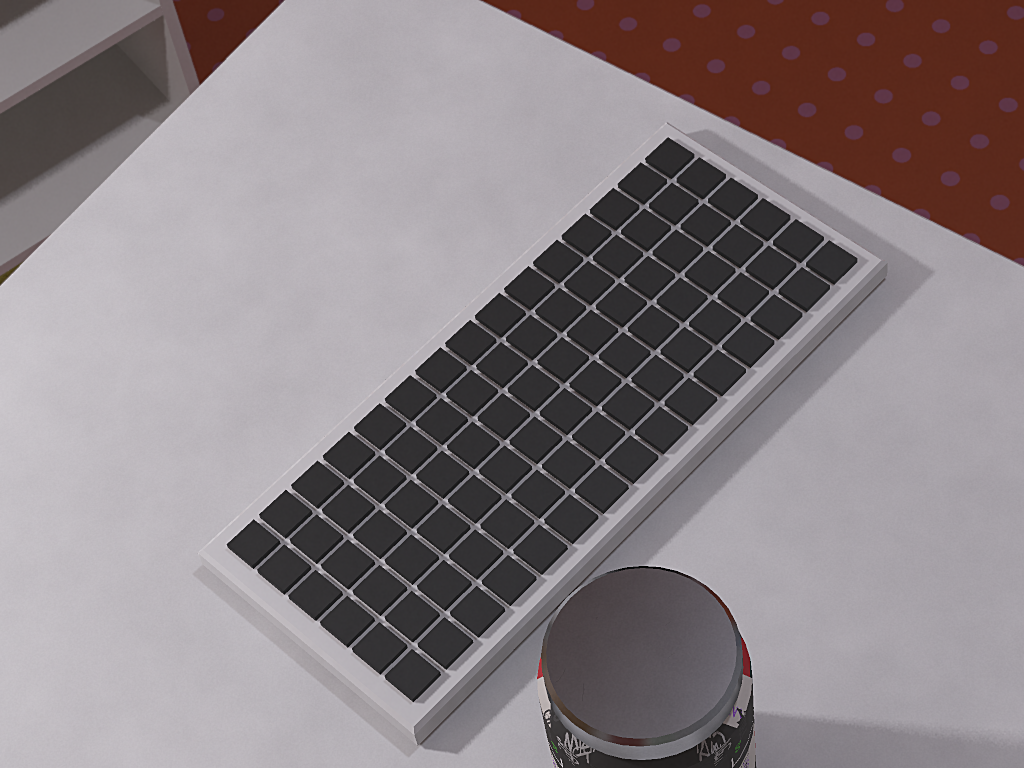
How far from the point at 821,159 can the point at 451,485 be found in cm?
119.5

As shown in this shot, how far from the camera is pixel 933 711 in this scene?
941 mm

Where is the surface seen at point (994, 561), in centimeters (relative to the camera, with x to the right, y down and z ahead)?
(19.8, 7.3, 97.5)

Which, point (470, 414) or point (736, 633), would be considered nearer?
point (736, 633)

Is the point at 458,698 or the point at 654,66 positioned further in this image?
the point at 654,66

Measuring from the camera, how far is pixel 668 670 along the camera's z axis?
830 millimetres

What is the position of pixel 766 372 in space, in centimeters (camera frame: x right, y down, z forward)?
(11.0, -0.5, 102.2)

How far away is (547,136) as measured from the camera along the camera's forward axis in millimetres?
1126

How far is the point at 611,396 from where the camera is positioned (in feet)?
3.357

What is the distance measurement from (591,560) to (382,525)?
89 mm

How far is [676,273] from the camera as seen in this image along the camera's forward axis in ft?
3.464

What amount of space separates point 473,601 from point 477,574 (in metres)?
0.013

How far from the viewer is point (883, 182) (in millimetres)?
2110

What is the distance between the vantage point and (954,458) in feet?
3.296

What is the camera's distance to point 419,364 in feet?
3.422

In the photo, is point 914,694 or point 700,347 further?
point 700,347

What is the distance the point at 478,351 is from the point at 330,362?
0.072 meters

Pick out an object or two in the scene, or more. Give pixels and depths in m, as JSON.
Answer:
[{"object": "jar", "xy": [646, 676], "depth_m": 0.830}]
